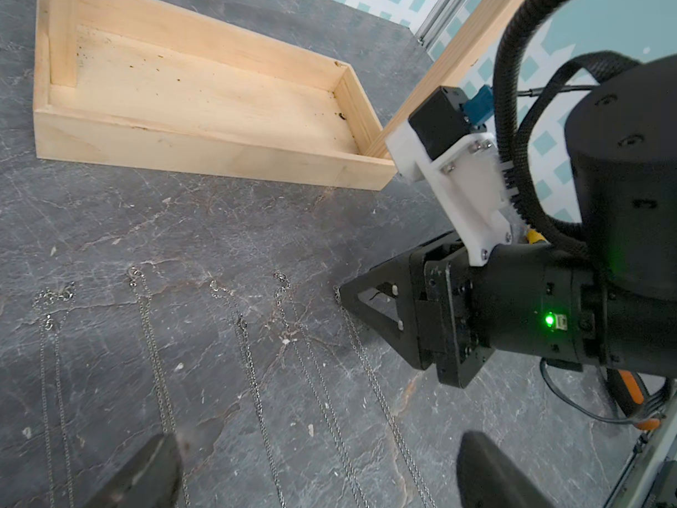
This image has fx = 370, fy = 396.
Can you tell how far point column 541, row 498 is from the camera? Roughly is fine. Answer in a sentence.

From the lens, point column 541, row 498 is about 8 centimeters away.

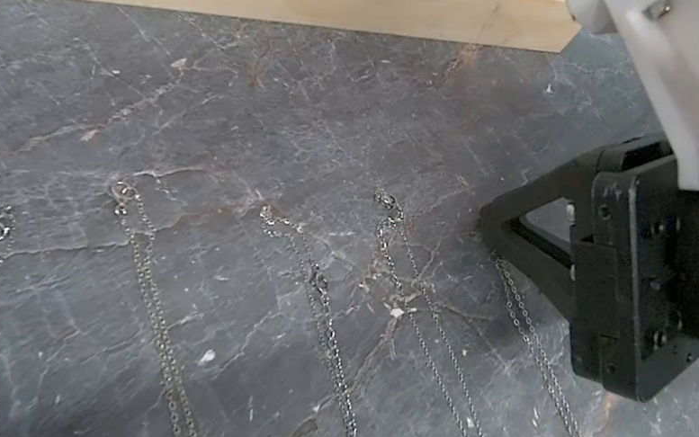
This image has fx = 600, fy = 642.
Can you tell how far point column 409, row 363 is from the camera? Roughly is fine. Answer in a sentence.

From the lens, point column 409, row 363 is about 23 centimeters away.

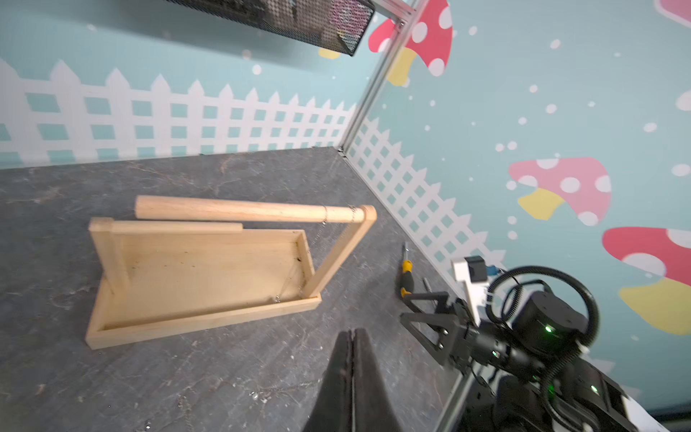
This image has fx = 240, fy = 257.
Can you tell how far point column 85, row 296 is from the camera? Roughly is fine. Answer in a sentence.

From the lens, point column 85, row 296 is about 33 centimeters away.

